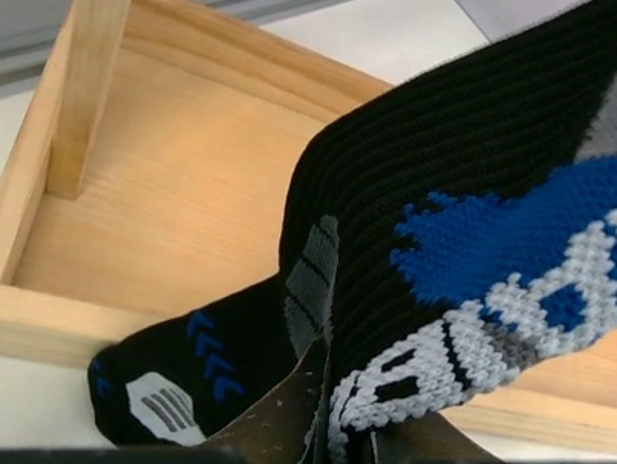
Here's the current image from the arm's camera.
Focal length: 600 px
**From the camera's point of view, which is nearer: the point at (587,458) or the point at (435,117)?**
point at (435,117)

**From the camera's point of view, which is nearer: the point at (460,262) or the point at (39,264)?**
point at (460,262)

**From the camera's point of view, which is nearer: the point at (591,409) or the point at (570,23)?**
point at (570,23)

**What's the depth of the point at (490,120) in this frame? I need it in millimeters. Leave out the unit.**
90

